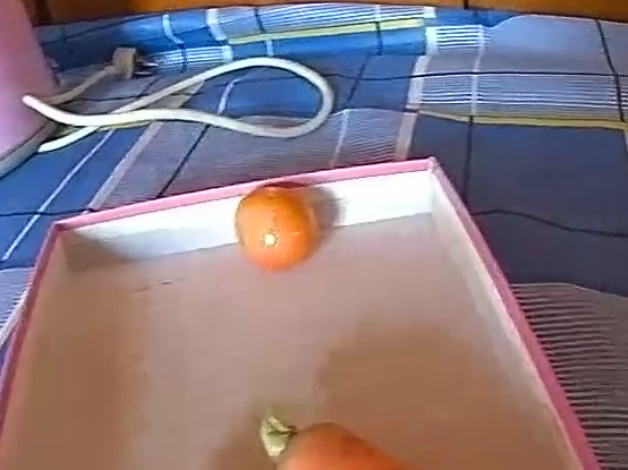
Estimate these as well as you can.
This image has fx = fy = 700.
The small orange is roughly 0.04 m across.
The estimated depth of the small orange from the camera is 0.30 m.
